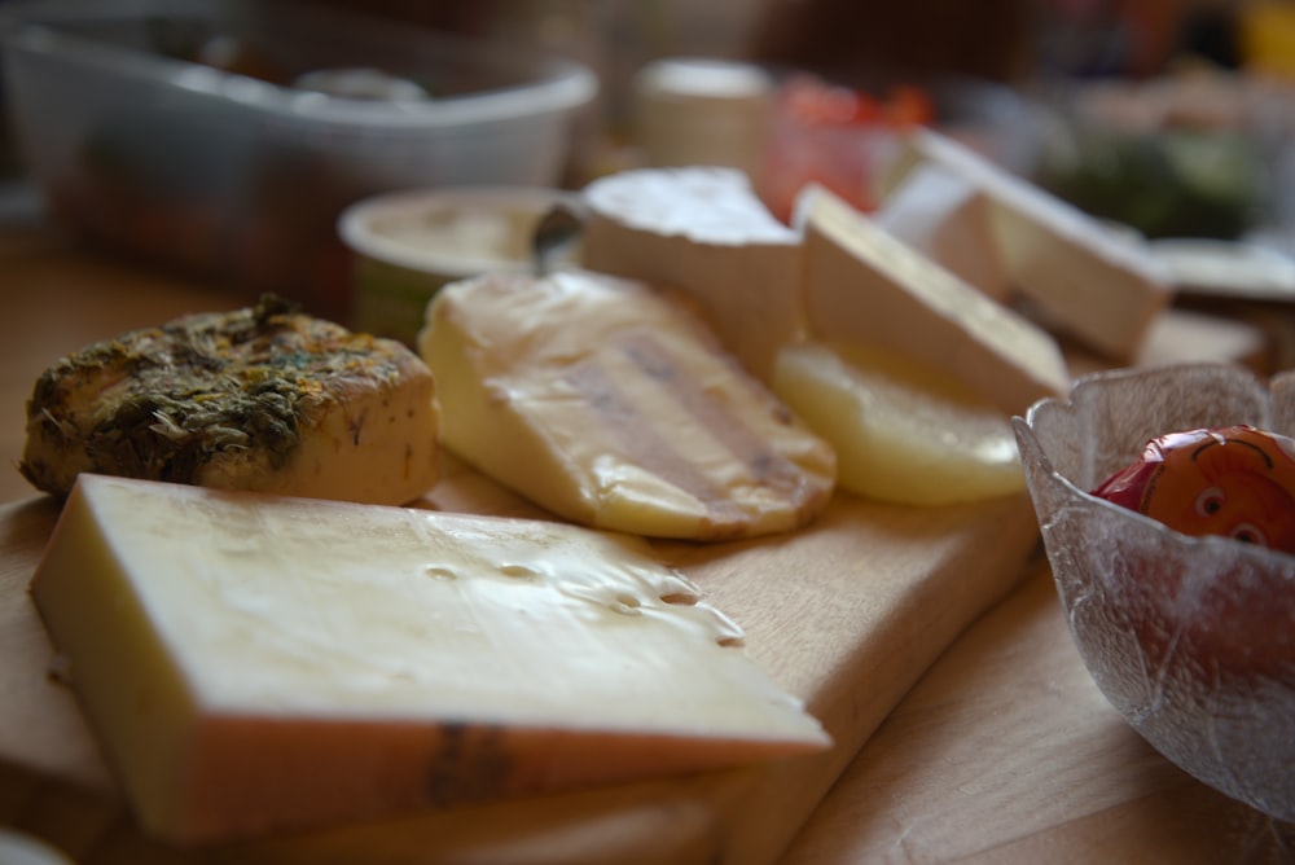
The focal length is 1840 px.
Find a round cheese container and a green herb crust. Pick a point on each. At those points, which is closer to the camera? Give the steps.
Round cheese container: at (437, 246), depth ≈ 58.3 cm
Green herb crust: at (197, 396), depth ≈ 41.6 cm
Depths: 41.6 < 58.3
Closer to the camera: green herb crust
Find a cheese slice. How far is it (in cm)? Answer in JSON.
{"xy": [381, 655], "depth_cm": 35.7}
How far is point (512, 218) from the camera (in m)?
0.61
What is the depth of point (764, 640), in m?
0.41
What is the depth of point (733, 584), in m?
0.43
